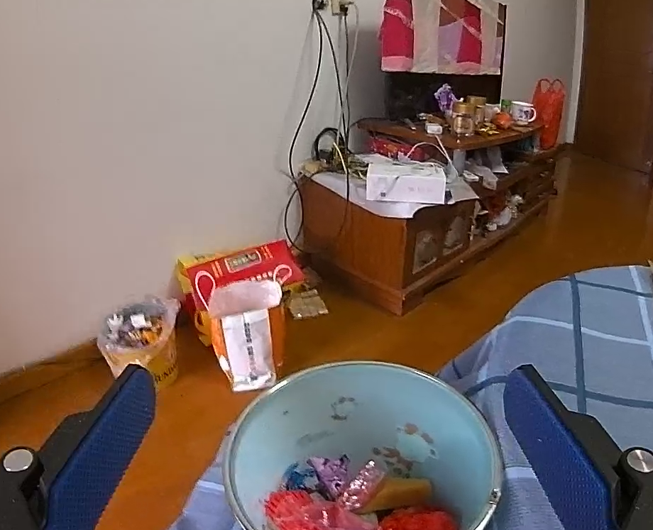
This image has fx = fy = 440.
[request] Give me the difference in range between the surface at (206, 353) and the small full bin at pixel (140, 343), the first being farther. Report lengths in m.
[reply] approximately 0.21 m
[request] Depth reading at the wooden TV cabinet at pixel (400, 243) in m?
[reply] approximately 1.33 m
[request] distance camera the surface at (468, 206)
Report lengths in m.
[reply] approximately 1.54 m
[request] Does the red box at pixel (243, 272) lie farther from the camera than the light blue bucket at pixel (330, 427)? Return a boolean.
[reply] true
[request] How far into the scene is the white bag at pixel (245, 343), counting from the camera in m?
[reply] approximately 1.10 m
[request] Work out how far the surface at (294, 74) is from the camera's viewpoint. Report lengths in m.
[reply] approximately 1.39 m
